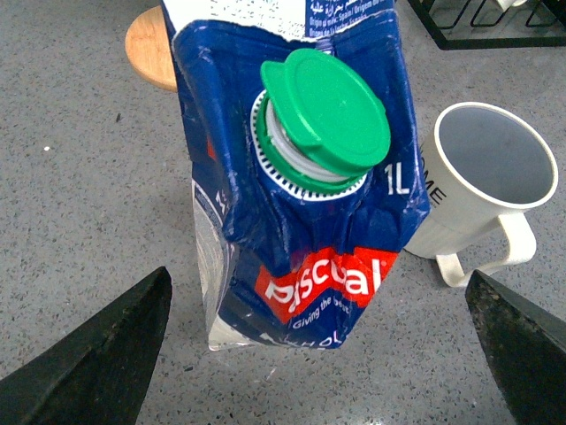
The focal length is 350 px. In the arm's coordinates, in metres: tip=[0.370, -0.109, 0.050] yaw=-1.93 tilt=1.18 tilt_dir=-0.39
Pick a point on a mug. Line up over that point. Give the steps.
Mug: at (490, 168)
Spot straight below the gripper: (318, 282)
Gap right in the picture ≈ 0.155 m
Gap up in the picture ≈ 0.146 m
Picture right, in the arm's axes = (cos(yaw), sin(yaw)) = (cos(-1.93), sin(-1.93)) = (-0.352, -0.936)
Picture up, in the arm's axes = (-sin(yaw), cos(yaw)) = (0.936, -0.352)
Move = gap right × picture right + gap up × picture up = 0.155 × (-0.352, -0.936) + 0.146 × (0.936, -0.352) = (0.082, -0.196) m
Goal = tip + move = (0.370, -0.109) + (0.082, -0.196) = (0.452, -0.305) m
Distance to move = √(0.082² + (-0.196)²) = 0.212 m
Lined up already (within 0.02 m)? 0.212 ≥ 0.02, so no
